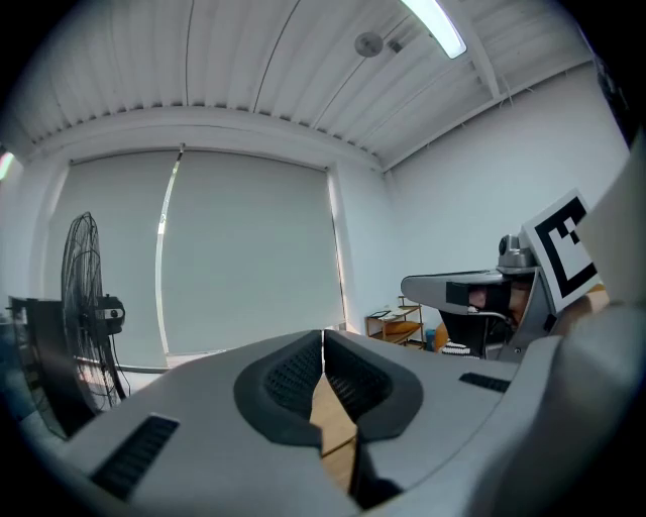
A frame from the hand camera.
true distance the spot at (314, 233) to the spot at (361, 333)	1.3 metres
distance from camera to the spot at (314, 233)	1.8 metres
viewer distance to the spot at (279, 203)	1.6 metres
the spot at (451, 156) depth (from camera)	1.5 metres
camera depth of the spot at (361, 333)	1.6 metres
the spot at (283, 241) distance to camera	1.6 metres
